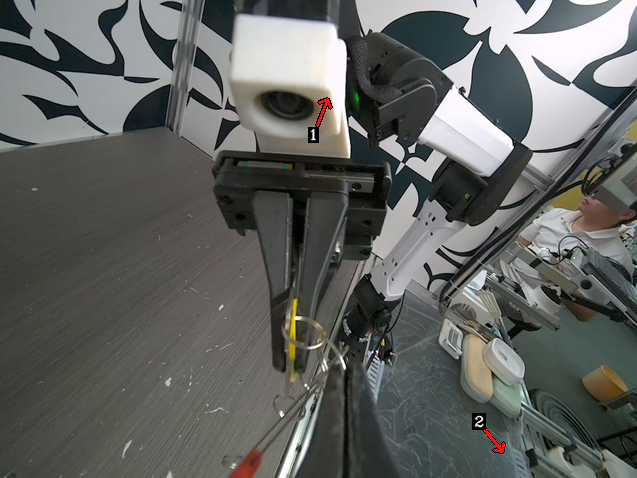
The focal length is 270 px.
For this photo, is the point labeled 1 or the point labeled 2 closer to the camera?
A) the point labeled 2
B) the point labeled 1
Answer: B)
